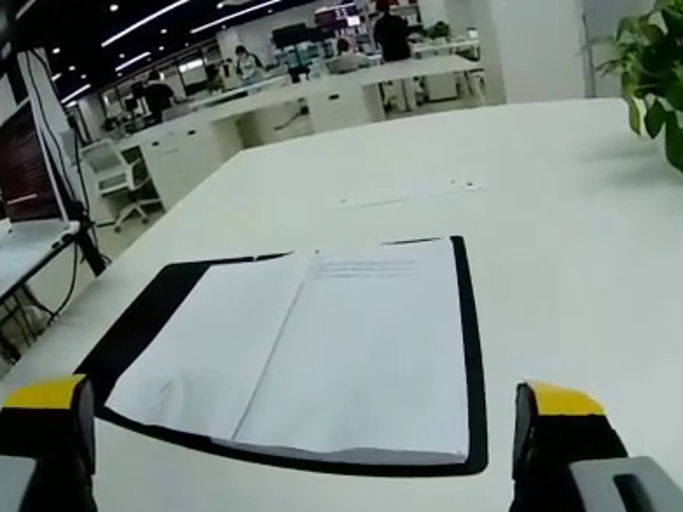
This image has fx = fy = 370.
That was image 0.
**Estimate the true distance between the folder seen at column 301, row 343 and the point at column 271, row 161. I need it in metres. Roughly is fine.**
0.76

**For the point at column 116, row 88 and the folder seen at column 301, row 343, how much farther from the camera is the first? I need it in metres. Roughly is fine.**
4.47

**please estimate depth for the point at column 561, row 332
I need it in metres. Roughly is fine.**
0.30

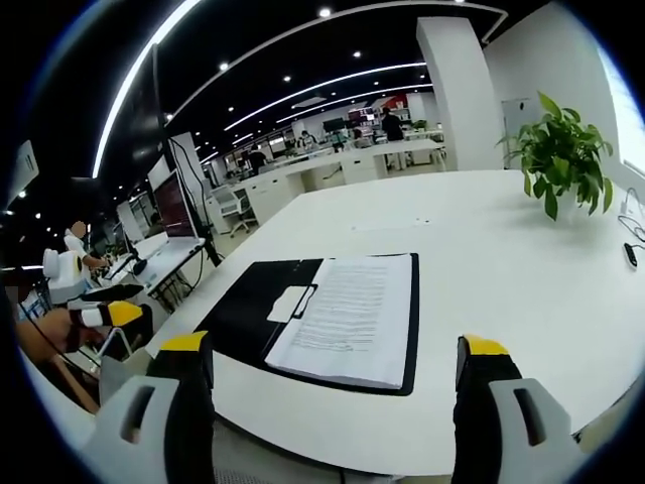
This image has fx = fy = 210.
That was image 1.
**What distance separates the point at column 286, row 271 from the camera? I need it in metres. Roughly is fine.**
0.55

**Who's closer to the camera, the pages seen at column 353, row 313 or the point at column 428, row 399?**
point at column 428, row 399

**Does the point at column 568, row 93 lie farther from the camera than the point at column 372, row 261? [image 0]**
Yes.

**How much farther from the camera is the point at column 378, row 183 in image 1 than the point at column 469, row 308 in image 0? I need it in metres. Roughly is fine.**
0.70

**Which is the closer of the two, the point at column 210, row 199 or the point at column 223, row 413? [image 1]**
point at column 223, row 413

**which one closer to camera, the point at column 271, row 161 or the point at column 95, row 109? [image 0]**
point at column 271, row 161

